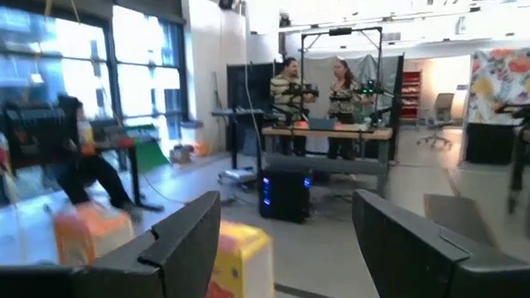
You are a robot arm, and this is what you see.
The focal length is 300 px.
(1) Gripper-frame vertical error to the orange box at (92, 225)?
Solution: down: 10.1 cm
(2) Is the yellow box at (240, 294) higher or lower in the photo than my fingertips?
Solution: lower
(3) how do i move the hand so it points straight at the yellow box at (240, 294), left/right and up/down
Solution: left: 2.6 cm, down: 12.1 cm
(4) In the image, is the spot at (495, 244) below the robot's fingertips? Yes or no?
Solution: yes
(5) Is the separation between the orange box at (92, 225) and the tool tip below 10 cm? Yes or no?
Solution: no
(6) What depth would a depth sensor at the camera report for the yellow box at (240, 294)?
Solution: approximately 22.1 cm
